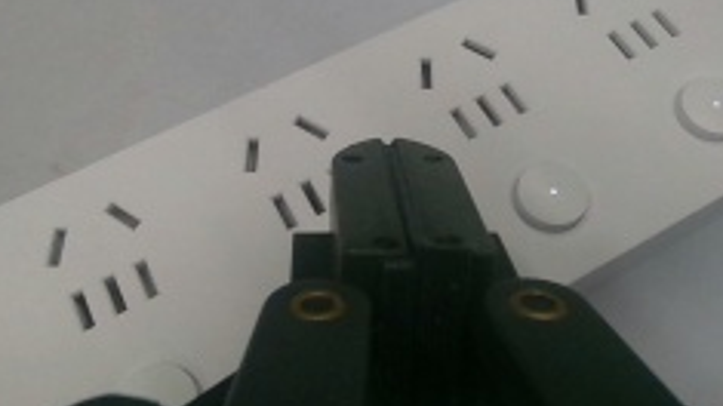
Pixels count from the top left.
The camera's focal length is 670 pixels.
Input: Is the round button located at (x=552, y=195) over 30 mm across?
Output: No.
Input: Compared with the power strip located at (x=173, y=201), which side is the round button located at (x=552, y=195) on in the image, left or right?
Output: Right.
